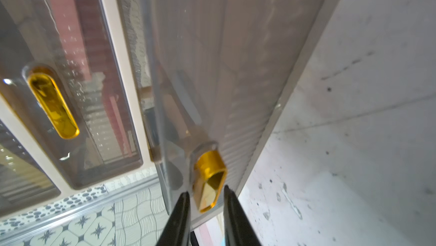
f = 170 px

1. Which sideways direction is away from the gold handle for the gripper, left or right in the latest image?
right
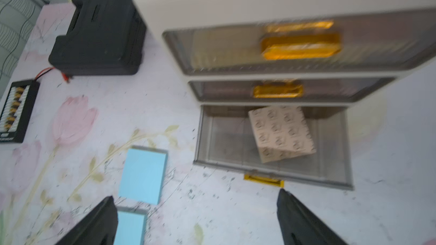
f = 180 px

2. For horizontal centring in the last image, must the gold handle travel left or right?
left
